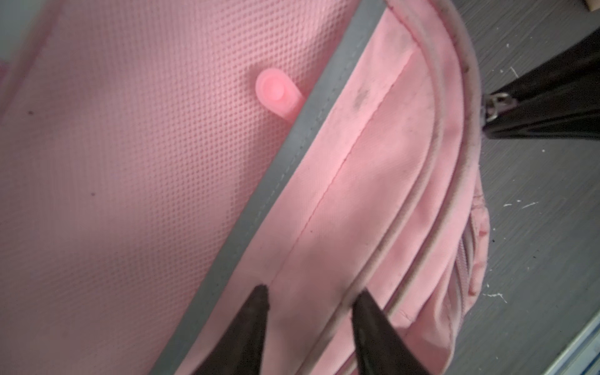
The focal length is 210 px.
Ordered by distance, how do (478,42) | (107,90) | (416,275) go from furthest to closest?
1. (478,42)
2. (416,275)
3. (107,90)

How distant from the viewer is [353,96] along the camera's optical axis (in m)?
0.08

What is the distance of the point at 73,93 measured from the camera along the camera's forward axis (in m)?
0.07

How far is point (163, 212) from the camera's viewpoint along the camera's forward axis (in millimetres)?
86

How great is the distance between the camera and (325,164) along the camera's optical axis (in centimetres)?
8.9

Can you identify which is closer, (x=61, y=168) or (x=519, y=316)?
(x=61, y=168)

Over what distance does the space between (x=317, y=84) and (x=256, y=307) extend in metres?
0.08

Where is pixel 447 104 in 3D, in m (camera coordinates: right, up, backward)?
(0.059, 0.029, -0.088)

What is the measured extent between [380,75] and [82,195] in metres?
0.12

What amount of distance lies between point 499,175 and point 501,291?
111 millimetres

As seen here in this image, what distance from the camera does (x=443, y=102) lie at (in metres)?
0.09

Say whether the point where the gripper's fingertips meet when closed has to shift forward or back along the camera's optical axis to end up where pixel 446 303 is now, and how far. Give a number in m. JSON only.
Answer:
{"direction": "forward", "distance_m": 0.029}

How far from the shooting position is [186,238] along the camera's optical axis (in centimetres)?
9.0

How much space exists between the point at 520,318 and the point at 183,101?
13.68 inches

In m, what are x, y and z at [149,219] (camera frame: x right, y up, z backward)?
(-0.065, -0.016, -0.086)

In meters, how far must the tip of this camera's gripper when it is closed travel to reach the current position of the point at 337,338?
0.03

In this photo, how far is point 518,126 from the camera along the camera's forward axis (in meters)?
0.09

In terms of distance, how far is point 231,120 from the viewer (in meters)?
0.08

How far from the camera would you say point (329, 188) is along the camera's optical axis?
9.4 centimetres

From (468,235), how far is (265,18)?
0.498ft

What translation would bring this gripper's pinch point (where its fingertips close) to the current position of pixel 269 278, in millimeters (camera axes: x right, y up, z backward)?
(-17, 8, -4)

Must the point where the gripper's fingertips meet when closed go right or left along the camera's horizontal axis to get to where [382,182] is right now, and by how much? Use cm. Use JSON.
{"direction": "right", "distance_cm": 3.3}

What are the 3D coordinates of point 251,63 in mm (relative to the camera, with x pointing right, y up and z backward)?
(-21, 41, -80)

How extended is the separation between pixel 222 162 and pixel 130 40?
1.95 inches

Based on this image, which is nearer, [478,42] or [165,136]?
[165,136]

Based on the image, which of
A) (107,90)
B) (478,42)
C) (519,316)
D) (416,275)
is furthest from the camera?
(519,316)
